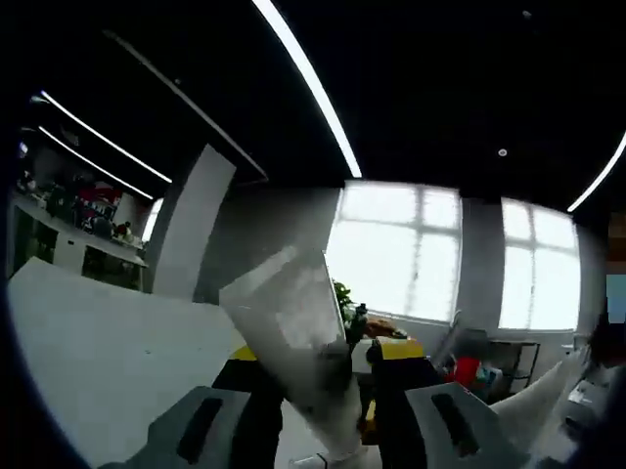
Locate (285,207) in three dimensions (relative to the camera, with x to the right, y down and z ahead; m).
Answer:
(-0.598, -0.606, 3.197)

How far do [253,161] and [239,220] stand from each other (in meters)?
1.18

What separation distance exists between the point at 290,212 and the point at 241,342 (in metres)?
2.64

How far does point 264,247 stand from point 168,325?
2.64m

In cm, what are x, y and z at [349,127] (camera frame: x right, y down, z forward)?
(31.0, -138.2, 212.0)

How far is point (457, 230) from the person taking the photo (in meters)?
2.23

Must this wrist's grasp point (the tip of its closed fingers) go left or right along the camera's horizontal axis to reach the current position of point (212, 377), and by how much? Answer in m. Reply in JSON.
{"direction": "left", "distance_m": 0.239}

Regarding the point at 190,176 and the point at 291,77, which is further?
the point at 190,176

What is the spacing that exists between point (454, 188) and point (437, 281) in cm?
132.6

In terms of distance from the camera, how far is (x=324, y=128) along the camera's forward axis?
2115 mm

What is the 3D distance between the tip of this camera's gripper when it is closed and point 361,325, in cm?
86.3

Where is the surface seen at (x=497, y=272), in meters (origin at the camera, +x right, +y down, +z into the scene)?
(2.124, 0.318, 1.847)

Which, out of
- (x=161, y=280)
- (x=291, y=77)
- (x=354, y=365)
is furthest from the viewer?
(x=161, y=280)

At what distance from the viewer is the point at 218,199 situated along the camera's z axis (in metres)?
2.75

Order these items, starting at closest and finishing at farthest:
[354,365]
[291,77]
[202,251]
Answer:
[354,365], [291,77], [202,251]

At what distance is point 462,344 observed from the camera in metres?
1.58

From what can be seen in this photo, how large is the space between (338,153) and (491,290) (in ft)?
8.48

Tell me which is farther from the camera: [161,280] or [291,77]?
[161,280]

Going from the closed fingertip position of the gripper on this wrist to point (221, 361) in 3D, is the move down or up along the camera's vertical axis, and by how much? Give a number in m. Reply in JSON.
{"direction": "down", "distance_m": 0.256}

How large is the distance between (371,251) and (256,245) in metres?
1.77

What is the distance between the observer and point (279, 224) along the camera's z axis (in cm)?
313.9

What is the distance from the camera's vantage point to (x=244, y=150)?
8.478 feet

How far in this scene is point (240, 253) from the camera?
327.3 cm

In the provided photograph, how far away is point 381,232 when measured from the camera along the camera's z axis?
2579 mm

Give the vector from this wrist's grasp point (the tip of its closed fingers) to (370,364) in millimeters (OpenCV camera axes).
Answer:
(60, 94, 93)

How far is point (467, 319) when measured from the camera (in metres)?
1.86

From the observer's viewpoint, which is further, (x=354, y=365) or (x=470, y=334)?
(x=470, y=334)
